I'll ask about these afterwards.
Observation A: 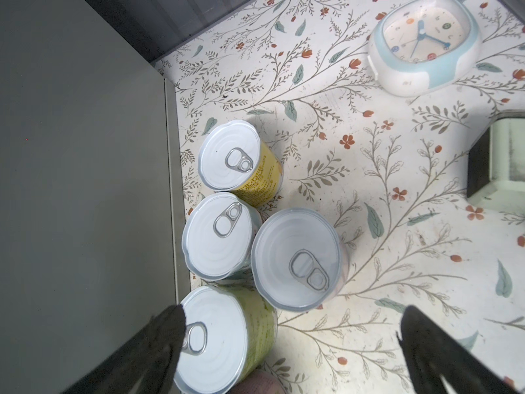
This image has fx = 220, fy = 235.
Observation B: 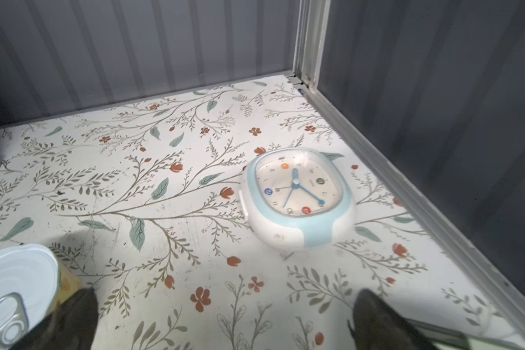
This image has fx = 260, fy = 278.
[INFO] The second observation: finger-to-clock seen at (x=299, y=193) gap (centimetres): 16.6
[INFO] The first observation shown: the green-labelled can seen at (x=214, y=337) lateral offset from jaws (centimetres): left by 6.1
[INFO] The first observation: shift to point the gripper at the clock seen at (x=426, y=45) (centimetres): right by 14.2, up by 11.2
